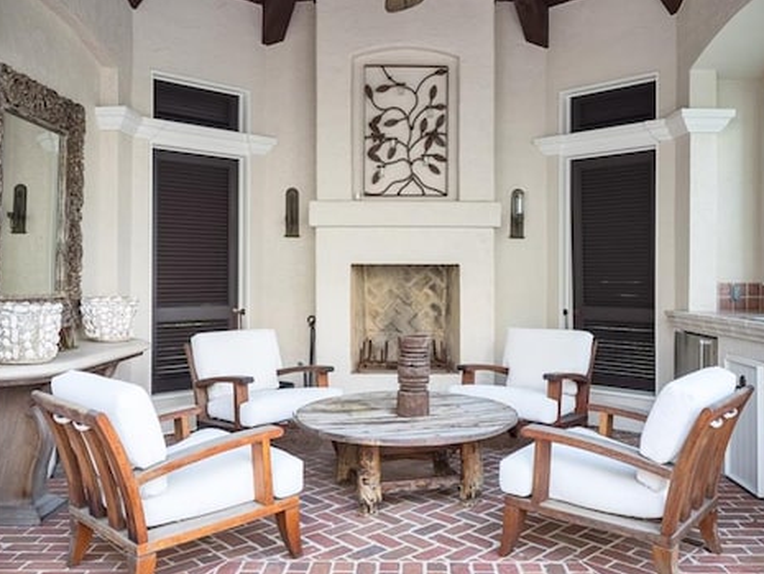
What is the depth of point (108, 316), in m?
4.688
